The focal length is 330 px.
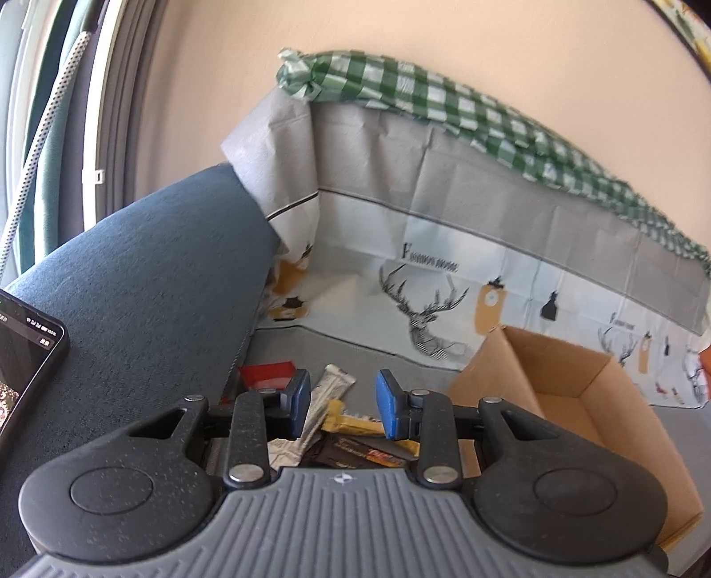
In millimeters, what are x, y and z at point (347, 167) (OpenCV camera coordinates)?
(3, -216, 522)

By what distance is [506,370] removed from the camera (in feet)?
1.086

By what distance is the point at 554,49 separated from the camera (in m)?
0.528

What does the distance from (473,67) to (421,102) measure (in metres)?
0.254

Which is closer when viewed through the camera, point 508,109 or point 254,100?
point 508,109

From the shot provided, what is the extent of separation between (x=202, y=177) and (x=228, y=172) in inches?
2.20

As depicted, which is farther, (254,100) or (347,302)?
(254,100)

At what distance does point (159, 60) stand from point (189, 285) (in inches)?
29.82

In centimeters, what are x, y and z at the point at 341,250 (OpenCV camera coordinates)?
(-0.7, -8.1, 56.5)

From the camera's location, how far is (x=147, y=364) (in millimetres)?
165

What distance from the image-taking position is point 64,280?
158mm

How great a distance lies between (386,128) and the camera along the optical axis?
521 mm

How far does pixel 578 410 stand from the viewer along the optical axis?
43.7 cm

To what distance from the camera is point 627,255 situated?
2.041 ft

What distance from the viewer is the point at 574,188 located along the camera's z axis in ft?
1.830

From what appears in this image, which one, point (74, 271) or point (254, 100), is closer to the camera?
point (74, 271)

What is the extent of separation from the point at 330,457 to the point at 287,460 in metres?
0.042
